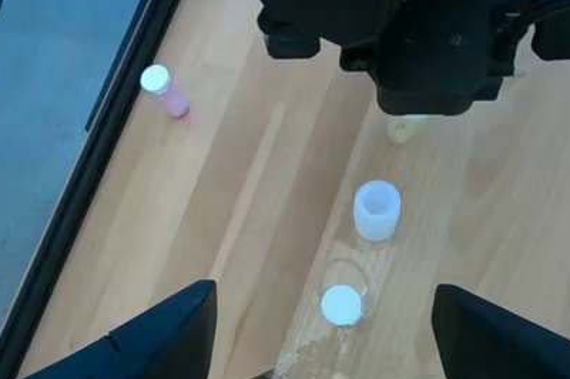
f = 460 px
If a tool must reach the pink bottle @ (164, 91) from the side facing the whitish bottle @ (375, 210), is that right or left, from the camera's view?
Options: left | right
right
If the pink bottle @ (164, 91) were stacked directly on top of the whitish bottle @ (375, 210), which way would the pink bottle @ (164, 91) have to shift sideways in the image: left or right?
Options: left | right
right
